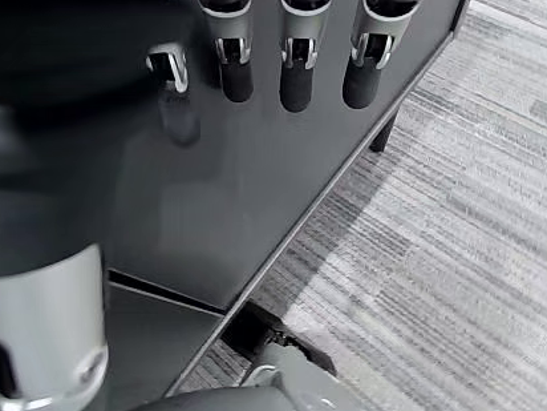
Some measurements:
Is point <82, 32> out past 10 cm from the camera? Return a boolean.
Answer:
false
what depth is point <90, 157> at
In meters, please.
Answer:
0.07
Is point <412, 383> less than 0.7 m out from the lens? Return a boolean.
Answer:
true
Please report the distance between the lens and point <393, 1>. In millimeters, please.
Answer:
104
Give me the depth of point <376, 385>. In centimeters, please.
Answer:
55
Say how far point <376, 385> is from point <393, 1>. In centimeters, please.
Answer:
54
